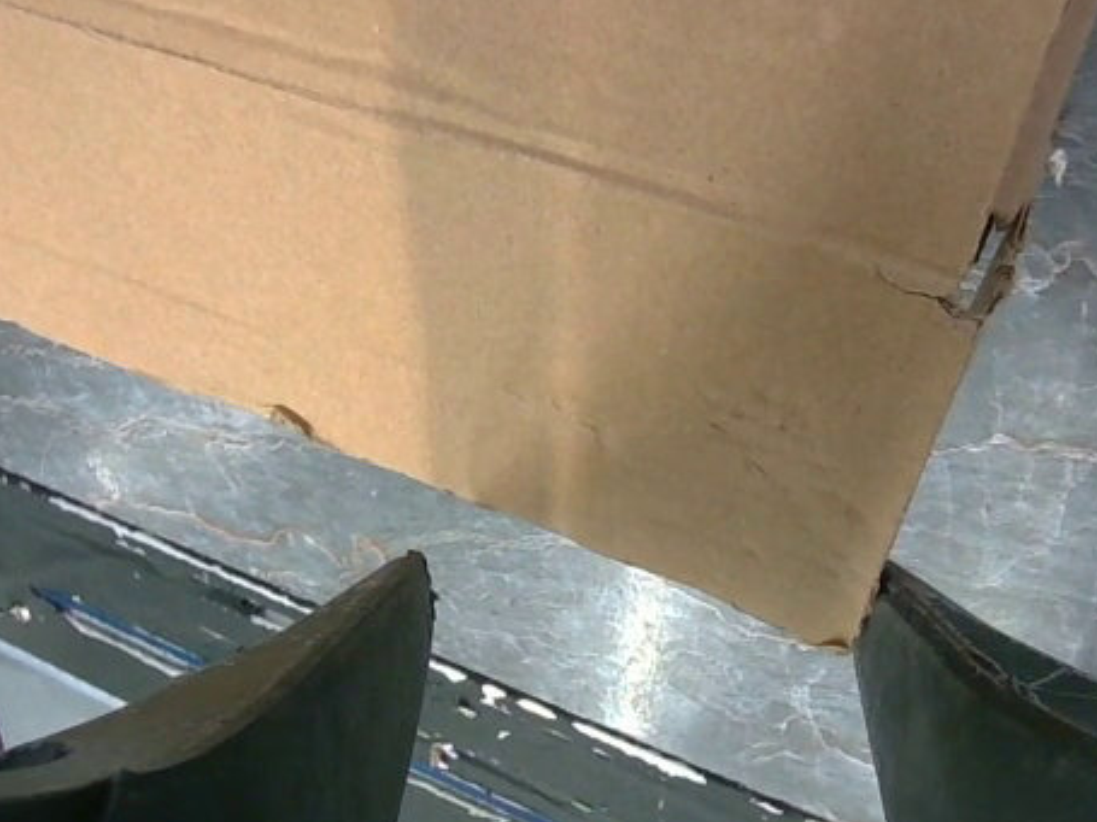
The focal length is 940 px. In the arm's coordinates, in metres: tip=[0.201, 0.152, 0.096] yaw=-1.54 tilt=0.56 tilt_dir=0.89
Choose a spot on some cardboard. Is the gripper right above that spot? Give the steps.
Cardboard: at (587, 201)
Going straight down, the gripper lands at: (798, 373)
Gap right in the picture ~ -0.007 m
Gap up in the picture ~ 0.059 m
Picture right, in the arm's axes = (cos(yaw), sin(yaw)) = (cos(-1.54), sin(-1.54)) = (0.031, -1.000)
Picture up, in the arm's axes = (-sin(yaw), cos(yaw)) = (1.000, 0.031)
Move = gap right * picture right + gap up * picture up = -0.007 * (0.031, -1.000) + 0.059 * (1.000, 0.031) = (0.059, 0.009) m
Target = tip + move = (0.201, 0.152) + (0.059, 0.009) = (0.260, 0.161) m
Length of the move = sqrt(0.059**2 + 0.009**2) = 0.060 m
Lined up (within 0.02 m)? 0.060 >= 0.02, so no
